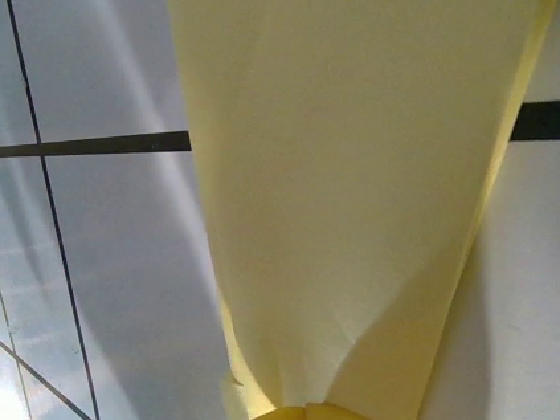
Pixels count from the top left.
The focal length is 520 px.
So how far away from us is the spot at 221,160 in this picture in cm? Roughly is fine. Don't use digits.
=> nine centimetres
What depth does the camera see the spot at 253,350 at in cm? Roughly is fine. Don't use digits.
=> ten centimetres
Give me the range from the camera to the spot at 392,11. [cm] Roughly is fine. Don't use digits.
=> six centimetres
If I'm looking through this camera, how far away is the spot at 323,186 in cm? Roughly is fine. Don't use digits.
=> eight centimetres
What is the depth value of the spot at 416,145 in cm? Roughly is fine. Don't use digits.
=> six centimetres
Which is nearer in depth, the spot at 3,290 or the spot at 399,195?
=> the spot at 399,195
